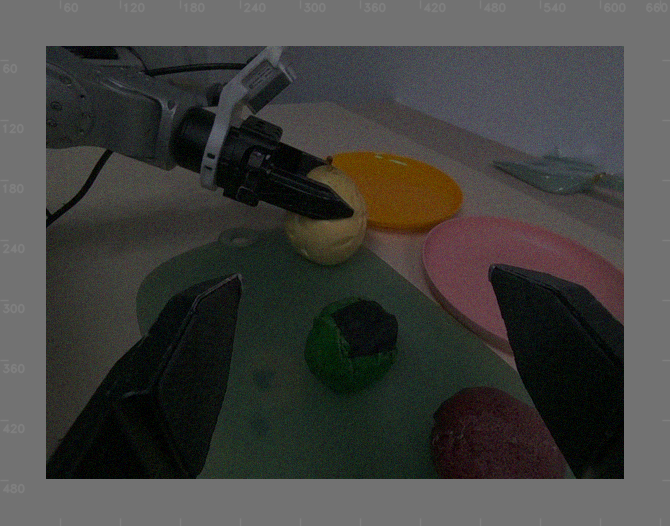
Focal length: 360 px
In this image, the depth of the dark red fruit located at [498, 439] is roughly 16 centimeters.
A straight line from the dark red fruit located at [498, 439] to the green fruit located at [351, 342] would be 8 centimeters long.
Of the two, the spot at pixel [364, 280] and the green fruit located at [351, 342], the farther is the spot at pixel [364, 280].
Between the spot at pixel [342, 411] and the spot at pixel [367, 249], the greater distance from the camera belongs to the spot at pixel [367, 249].
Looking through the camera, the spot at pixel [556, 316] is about 7 centimeters away.
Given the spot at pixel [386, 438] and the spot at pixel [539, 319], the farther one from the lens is the spot at pixel [386, 438].
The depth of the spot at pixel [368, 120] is 76 centimeters.
